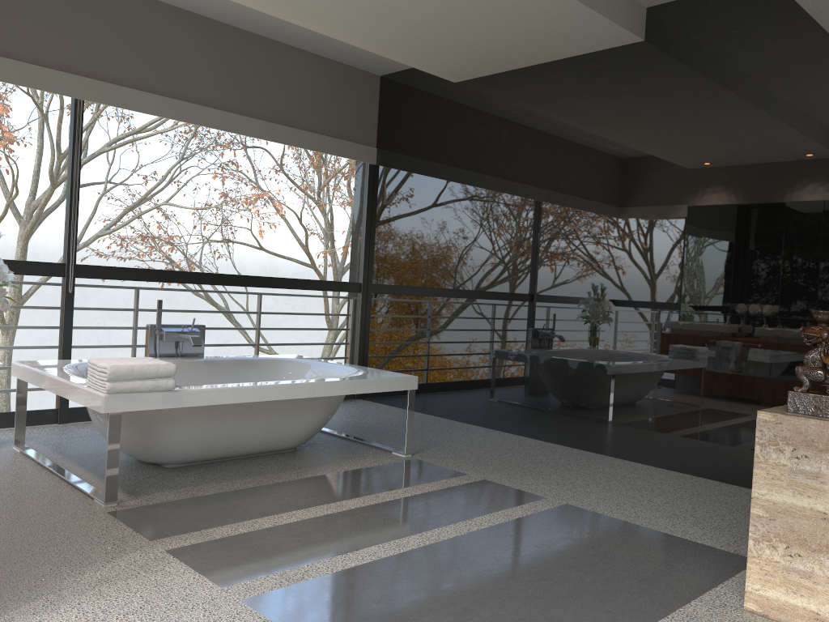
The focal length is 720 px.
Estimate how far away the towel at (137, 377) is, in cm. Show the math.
Edge pixels: (87, 376), (175, 373)
Real size ~ 41.4 cm
Size in the image = sqrt((175 - 87)**2 + (376 - 373)**2) = 88 px
Distance from the camera = focal length * real size / size in the image = 720 * 41.4 / 88 = 338.7 cm
